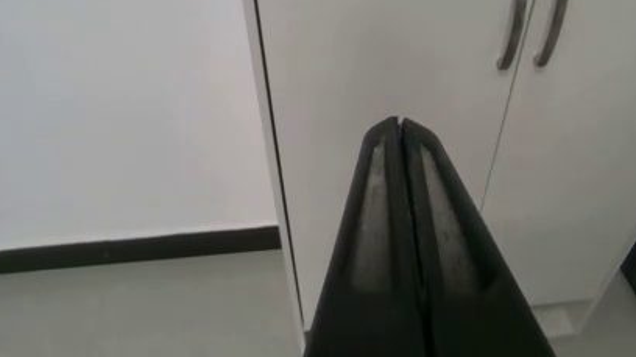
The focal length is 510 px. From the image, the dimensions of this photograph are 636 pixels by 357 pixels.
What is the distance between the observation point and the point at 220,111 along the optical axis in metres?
0.817

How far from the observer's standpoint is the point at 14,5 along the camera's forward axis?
2.251 ft

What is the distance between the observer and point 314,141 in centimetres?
50.5

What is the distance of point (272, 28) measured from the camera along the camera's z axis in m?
0.412

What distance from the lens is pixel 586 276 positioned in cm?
75.9

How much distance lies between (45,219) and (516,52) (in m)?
0.862

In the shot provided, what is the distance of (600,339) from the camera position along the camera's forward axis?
0.900 metres

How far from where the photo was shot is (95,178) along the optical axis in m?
0.902

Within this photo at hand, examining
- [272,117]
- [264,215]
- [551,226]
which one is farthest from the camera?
[264,215]

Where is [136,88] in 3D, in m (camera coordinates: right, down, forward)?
(-0.269, -0.135, 0.778)

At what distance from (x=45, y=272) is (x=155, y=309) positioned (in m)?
0.246

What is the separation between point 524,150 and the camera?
550 mm

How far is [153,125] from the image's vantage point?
2.714 ft

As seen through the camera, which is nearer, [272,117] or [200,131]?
[272,117]

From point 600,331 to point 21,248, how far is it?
1.083m

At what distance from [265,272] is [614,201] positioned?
2.091ft

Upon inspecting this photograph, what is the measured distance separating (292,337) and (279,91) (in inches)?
23.48

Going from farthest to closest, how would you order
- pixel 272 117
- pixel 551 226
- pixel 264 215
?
pixel 264 215 > pixel 551 226 > pixel 272 117

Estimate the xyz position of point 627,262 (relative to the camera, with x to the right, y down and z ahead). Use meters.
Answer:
(0.589, 0.161, 0.941)

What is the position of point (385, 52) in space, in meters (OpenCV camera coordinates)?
(0.059, -0.111, 0.441)

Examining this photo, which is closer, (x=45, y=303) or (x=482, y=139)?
(x=482, y=139)

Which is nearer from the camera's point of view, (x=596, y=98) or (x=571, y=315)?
(x=596, y=98)

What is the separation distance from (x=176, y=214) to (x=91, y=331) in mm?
255
